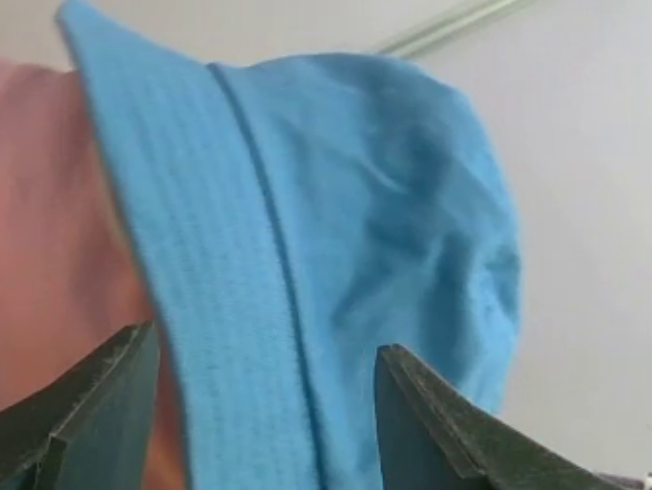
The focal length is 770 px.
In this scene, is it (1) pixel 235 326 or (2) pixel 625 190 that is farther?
(2) pixel 625 190

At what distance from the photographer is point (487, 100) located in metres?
1.06

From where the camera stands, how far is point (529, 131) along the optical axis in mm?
1038

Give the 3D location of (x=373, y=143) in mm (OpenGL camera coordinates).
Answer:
(14, 31, -236)

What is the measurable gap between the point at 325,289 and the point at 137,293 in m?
0.06

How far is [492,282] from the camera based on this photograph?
0.777 ft

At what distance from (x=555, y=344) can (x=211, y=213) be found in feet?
2.68

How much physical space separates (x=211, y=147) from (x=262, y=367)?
0.203 feet

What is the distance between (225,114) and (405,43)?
0.90 metres

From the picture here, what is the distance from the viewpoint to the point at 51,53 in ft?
2.55

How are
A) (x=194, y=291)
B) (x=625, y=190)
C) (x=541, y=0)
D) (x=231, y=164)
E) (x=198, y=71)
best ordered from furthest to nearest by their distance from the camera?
(x=541, y=0) > (x=625, y=190) > (x=198, y=71) > (x=231, y=164) > (x=194, y=291)

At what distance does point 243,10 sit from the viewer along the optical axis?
866 millimetres

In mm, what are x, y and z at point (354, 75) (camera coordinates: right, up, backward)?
(9, 56, -256)

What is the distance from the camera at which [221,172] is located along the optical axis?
0.681 ft

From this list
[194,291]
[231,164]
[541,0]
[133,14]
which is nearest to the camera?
[194,291]

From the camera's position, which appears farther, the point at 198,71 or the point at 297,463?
the point at 198,71

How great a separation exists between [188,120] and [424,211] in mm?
73

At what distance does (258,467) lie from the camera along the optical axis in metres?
0.20

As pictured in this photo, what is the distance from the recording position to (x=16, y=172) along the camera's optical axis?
206mm

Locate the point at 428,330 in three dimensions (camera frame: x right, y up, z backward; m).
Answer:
(0.029, -0.025, -0.222)

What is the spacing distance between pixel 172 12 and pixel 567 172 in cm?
54.0

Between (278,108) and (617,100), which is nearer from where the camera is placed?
(278,108)

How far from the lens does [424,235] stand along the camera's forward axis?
0.22 m
